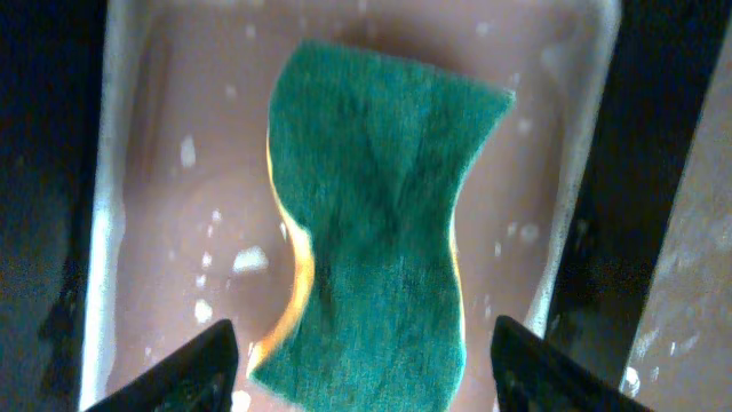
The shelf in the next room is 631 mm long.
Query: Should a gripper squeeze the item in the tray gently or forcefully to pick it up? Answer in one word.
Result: Gently
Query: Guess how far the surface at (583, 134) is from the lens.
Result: 5.3 inches
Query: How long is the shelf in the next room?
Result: The shelf in the next room is 631 mm long.
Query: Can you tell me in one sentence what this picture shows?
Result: A wavy-sided green scouring sponge with a yellowish edge lies in a shallow, pale-rimmed tray, with two dark gripper tips at the bottom of the view.
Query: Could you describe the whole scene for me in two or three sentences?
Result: The view looks down into a shallow tray with a pinkish-brown base and a pale rim, where a green and yellow sponge is lying. Bright, shiny spots are scattered over the tray, and dark areas lie on either side of it. Two dark, blurry gripper tips poke in from the bottom.
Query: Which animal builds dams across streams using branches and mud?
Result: The beaver
